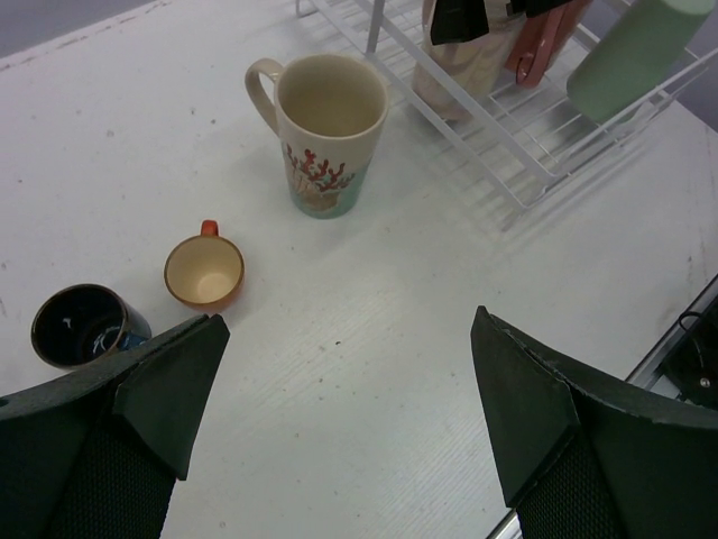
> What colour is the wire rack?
White
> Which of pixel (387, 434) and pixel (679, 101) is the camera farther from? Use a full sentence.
Between pixel (387, 434) and pixel (679, 101), the greater distance from the camera belongs to pixel (679, 101).
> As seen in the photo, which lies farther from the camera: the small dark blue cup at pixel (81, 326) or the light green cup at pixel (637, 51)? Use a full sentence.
Ranking the small dark blue cup at pixel (81, 326) and the light green cup at pixel (637, 51) by depth, the farther comes out as the light green cup.
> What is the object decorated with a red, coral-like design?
A tall mug
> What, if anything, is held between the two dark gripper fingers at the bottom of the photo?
The gripper fingers are open and are not holding anything.
